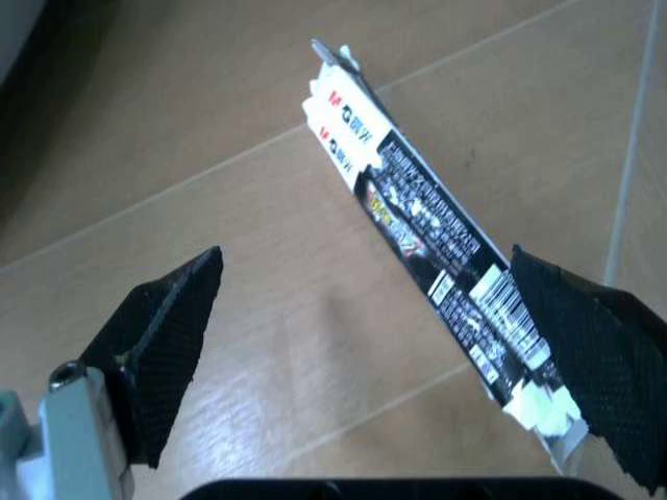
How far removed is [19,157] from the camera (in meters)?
0.225

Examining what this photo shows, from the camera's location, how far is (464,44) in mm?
229

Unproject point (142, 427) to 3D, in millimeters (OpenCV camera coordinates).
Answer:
(-39, 27, 70)

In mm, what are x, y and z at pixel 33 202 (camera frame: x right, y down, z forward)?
(-193, -25, 216)

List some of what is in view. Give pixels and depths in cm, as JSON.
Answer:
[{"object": "wrapper", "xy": [438, 286], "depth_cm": 16.9}]

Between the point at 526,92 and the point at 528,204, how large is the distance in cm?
6.1

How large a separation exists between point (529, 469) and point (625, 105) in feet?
0.596

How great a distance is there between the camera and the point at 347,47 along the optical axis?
209mm

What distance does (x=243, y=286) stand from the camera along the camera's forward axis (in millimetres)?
197

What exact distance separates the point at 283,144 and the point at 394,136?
0.258ft

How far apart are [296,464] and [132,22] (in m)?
0.259

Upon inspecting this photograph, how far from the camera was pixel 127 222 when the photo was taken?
21.0cm

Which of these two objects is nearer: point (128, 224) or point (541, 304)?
point (541, 304)

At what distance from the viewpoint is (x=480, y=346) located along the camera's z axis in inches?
6.23

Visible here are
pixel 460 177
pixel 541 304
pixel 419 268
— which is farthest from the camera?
pixel 460 177

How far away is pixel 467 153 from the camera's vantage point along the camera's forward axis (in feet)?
0.690

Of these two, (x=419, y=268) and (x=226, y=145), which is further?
(x=226, y=145)

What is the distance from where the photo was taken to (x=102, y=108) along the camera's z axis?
230mm
